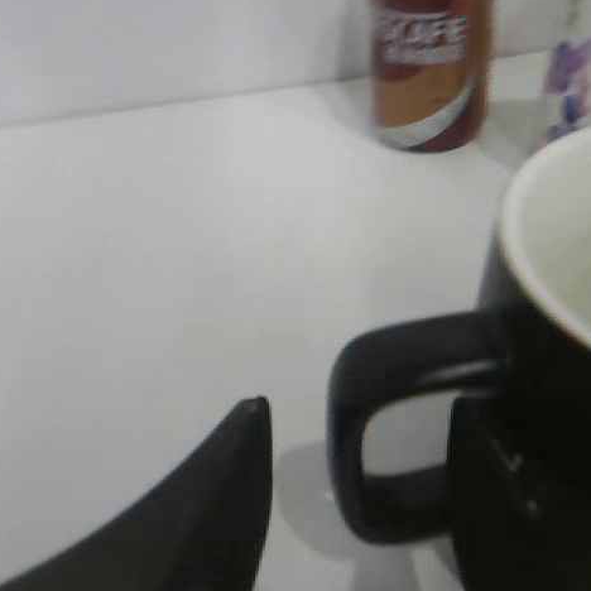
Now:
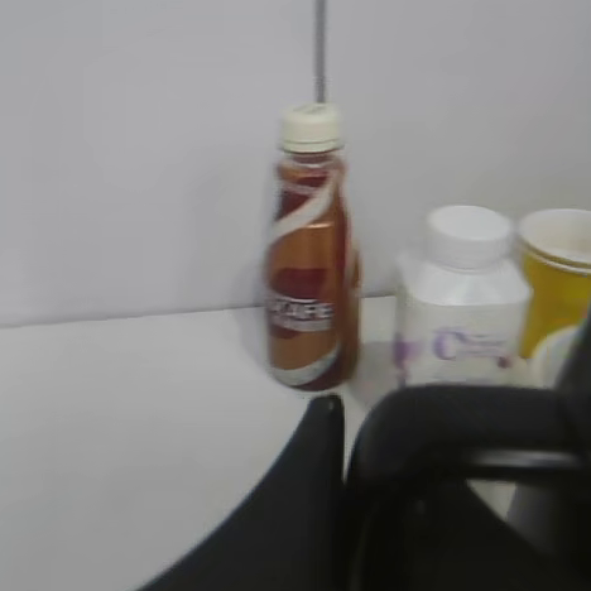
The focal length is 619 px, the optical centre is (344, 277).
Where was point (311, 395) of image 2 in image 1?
[435, 158]
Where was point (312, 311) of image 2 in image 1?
[441, 31]
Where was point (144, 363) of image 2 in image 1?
[222, 140]
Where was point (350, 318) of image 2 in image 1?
[485, 46]
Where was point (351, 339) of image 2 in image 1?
[484, 78]
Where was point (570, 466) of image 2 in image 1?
on the gripper
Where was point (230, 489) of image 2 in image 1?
[364, 250]
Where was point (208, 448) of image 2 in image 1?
[325, 215]
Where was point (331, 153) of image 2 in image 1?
out of view
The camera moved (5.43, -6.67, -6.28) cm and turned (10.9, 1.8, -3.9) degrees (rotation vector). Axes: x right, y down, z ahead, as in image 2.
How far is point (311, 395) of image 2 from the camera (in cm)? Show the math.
Match in image 1: (435, 158)
Lens distortion: small
Without the rotation = (435, 158) rotated by (-10.9, -1.8, 3.9) degrees = (418, 283)
Parallax in y = 283 - 395 = -112 px
Pixels from centre = 283 - 277 = 6 px
Depth = (focal length * move down - pixels from centre * move ahead) / parallax = (619 * (-6.67) - 6 * (-6.28)) / (-112) = (-4128.73 - (-37.68)) / (-112) = -4091.05 / (-112) = 36.5 cm
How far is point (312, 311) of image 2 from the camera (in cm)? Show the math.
Match in image 1: (441, 31)
Lens distortion: small
Without the rotation = (441, 31) rotated by (-10.9, -1.8, 3.9) degrees = (428, 166)
Parallax in y = 166 - 311 = -145 px
Pixels from centre = 166 - 277 = -111 px
Depth = (focal length * move down - pixels from centre * move ahead) / parallax = (619 * (-6.67) - (-111) * (-6.28)) / (-145) = (-4128.73 - 697.08) / (-145) = -4825.81 / (-145) = 33.3 cm
